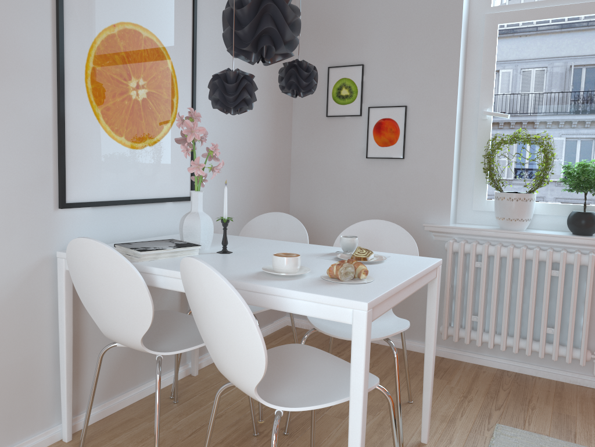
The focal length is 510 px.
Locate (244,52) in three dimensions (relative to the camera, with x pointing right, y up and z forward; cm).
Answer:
(-14, 61, 191)

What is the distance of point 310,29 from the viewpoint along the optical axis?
3.44 meters

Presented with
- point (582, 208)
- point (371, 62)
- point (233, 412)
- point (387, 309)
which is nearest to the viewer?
point (387, 309)

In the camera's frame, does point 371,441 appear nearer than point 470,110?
Yes

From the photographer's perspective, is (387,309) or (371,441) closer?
(387,309)

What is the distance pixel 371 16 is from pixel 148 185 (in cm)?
182

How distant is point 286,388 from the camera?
62.7 inches

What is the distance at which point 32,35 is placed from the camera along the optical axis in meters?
1.87

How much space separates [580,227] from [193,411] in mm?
2169

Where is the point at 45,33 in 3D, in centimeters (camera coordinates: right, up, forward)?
(-88, 68, 191)

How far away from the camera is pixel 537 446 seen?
6.97 feet

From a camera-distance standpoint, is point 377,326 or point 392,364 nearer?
point 377,326

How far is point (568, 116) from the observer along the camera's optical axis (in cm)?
287

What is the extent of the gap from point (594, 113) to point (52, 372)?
2.97m

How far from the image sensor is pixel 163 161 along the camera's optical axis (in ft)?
8.15

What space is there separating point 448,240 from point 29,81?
234 centimetres

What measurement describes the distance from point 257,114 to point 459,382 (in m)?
1.92

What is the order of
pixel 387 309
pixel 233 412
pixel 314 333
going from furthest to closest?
pixel 314 333 > pixel 233 412 > pixel 387 309

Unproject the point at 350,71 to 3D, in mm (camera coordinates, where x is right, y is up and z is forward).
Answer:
(440, 939, 3306)

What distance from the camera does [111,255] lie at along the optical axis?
1653 mm

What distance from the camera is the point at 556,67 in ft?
9.45

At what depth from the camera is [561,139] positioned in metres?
2.90

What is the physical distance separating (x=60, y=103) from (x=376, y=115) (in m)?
1.93
